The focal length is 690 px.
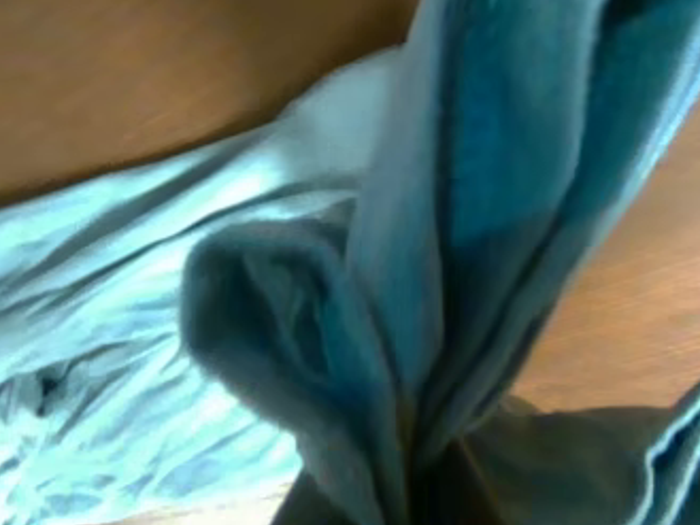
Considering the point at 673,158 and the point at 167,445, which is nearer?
the point at 673,158

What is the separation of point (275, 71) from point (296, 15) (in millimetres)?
25

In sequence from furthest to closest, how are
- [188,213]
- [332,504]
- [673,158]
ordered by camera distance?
[188,213] → [673,158] → [332,504]

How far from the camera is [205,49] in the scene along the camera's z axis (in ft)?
0.95

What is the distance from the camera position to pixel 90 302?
364 millimetres

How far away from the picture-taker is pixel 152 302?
35.5 cm

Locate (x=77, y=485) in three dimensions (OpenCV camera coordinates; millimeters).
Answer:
(-166, 137, 443)

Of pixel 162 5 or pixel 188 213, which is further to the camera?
pixel 188 213

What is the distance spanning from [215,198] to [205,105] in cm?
4.2

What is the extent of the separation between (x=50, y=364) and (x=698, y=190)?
1.134ft

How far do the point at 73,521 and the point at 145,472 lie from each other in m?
0.07

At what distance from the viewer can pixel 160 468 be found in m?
0.42

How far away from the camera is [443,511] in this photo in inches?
2.82

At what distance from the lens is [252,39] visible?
0.28m

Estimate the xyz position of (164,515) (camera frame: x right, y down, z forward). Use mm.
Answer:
(-111, 153, 435)

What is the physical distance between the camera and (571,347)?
0.959ft

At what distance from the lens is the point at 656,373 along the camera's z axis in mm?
285

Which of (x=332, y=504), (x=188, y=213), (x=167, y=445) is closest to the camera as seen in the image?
(x=332, y=504)

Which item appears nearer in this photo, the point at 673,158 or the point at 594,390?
the point at 673,158

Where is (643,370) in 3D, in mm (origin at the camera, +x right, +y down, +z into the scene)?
(124, 45, 286)

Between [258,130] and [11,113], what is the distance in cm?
13.3

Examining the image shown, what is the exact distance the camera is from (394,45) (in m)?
0.26

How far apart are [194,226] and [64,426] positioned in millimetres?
180
